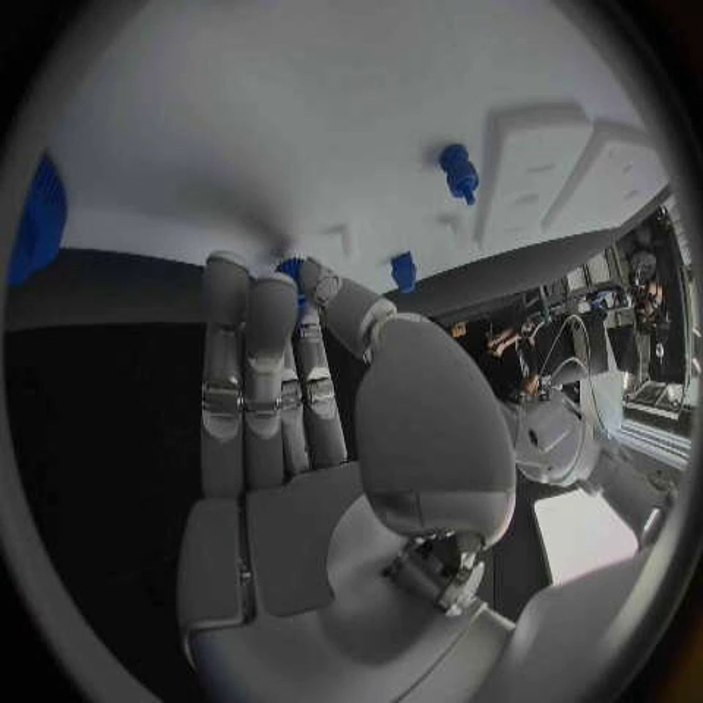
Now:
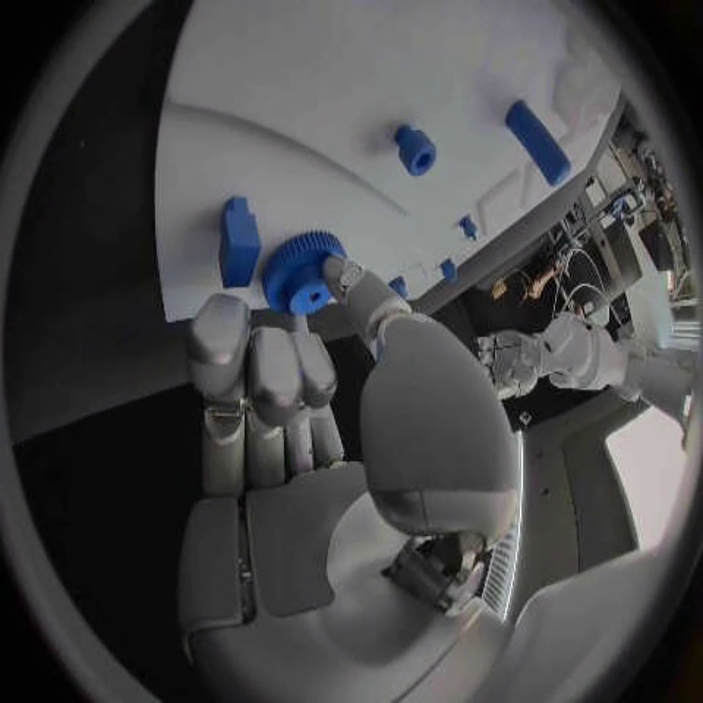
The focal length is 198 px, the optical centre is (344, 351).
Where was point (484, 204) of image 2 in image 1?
[506, 130]
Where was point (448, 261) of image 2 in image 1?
[407, 256]
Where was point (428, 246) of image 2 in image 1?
[359, 187]
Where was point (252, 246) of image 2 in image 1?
moved
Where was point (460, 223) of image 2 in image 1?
[443, 158]
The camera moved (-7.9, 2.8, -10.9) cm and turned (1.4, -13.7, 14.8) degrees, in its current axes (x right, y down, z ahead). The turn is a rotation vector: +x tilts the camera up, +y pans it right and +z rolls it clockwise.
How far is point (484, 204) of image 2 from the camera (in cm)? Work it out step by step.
In image 1: (506, 130)
Lens distortion: too large to triangulate
Estimated depth ≈ 13.9 cm
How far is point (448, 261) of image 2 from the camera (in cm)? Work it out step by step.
In image 1: (407, 256)
Lens distortion: too large to triangulate
Estimated depth ≈ 24.7 cm
